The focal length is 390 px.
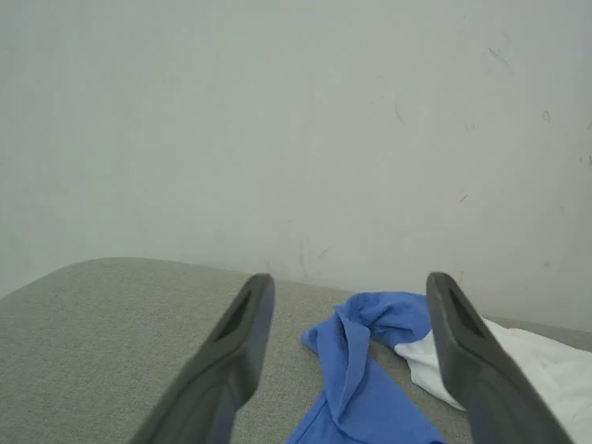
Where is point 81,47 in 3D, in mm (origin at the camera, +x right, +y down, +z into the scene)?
(-304, -251, 615)

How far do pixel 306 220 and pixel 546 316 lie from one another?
414 millimetres

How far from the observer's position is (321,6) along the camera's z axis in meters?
0.513

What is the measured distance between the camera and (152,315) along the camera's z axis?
421mm

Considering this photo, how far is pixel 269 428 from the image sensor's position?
11.26 inches

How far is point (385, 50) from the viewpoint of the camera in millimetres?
510

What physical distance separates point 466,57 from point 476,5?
2.43 inches

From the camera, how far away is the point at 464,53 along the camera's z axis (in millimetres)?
484

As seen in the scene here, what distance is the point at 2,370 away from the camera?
1.138 feet

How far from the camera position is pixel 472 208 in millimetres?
548

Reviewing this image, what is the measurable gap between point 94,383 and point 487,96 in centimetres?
53.0

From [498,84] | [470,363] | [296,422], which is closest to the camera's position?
[470,363]

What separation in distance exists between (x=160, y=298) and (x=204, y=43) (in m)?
0.348

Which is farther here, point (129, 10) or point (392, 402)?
point (129, 10)

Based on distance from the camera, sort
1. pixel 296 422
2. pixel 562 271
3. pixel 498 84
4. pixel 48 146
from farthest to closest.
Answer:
pixel 48 146
pixel 562 271
pixel 498 84
pixel 296 422

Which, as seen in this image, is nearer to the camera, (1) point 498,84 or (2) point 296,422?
(2) point 296,422

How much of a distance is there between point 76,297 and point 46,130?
349 mm

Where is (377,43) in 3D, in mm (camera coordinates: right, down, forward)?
(106, -236, 510)

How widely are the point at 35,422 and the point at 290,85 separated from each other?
17.90 inches

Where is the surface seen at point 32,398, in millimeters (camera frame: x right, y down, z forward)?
(-194, 131, 317)

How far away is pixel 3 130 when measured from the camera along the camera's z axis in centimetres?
69.3

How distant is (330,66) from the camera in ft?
1.758

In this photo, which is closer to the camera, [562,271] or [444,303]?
[444,303]
